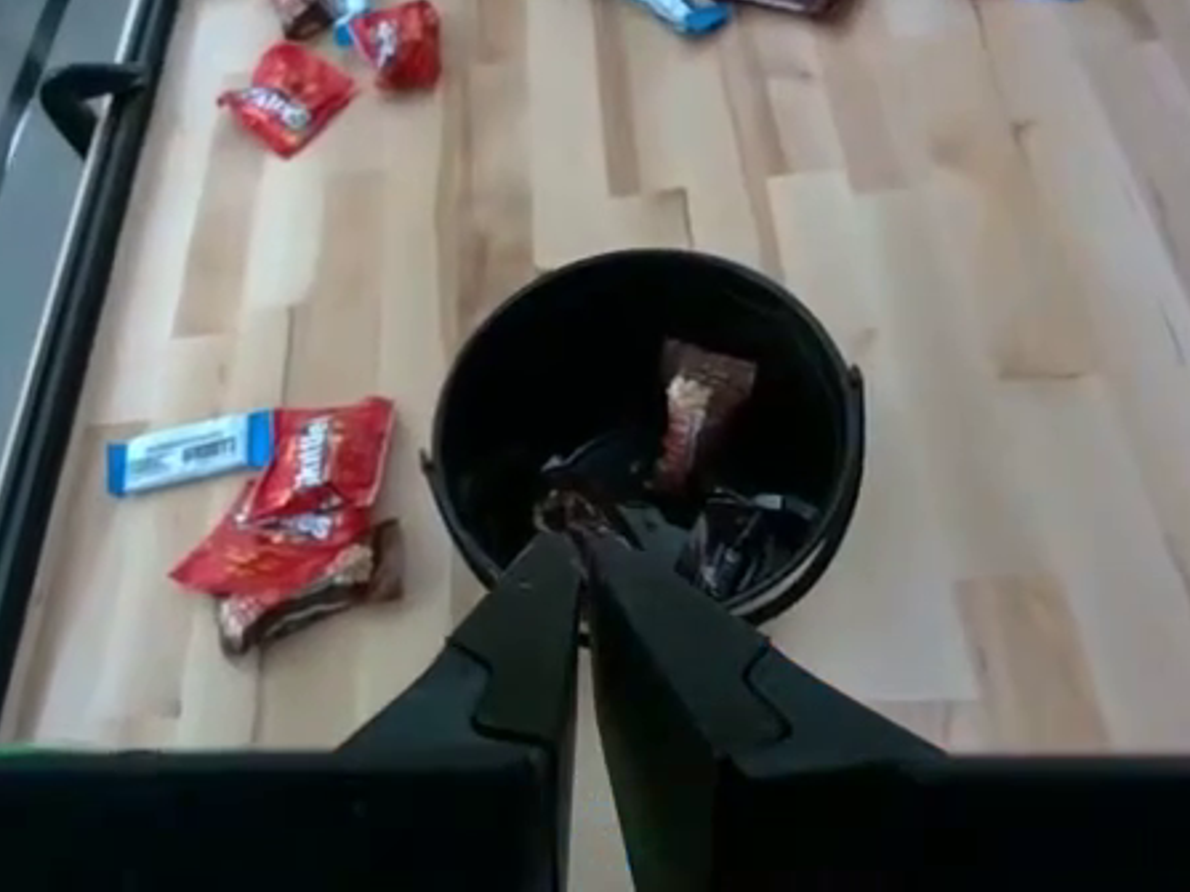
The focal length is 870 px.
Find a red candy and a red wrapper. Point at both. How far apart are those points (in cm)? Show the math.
Red candy: pixel (323, 475), depth ≈ 41.8 cm
Red wrapper: pixel (299, 91), depth ≈ 57.6 cm
Offset in the image plane ≈ 25.2 cm
Depth offset = 57.6 − 41.8 = 15.8 cm
Distance = √(offset in the image plane² + depth offset²) = √(25.2² + 15.8²) = 29.7 cm
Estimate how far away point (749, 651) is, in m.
0.073
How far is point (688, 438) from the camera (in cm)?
36.3
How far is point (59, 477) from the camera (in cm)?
48.1
